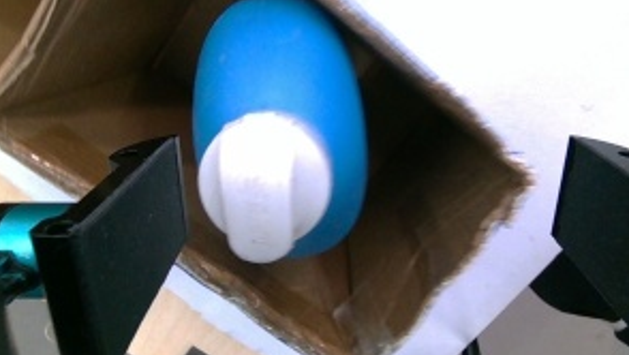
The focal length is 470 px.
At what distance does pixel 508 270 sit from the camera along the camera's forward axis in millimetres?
338

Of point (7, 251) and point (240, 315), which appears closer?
point (7, 251)

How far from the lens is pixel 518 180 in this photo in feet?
0.480

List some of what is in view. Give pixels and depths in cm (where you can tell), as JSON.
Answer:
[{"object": "blue bottle", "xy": [298, 90]}, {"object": "box", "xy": [90, 31], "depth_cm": 18.1}, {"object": "white cap", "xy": [264, 184], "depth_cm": 11.7}]

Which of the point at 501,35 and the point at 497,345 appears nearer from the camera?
the point at 501,35

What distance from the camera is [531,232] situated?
0.328m

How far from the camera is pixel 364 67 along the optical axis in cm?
29.4

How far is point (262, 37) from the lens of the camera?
142 millimetres

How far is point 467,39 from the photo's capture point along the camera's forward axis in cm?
29.1

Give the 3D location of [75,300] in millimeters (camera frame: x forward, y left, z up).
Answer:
(71, 35, -18)

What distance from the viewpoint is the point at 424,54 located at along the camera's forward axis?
0.295 metres

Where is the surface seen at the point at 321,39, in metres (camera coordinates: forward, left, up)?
(0.147, -0.003, 0.044)

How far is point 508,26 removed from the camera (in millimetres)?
288

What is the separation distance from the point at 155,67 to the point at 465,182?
0.682 ft

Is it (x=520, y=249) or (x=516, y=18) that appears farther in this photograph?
(x=520, y=249)

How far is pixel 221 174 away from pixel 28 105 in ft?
0.352

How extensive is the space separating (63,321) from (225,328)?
11.81 inches
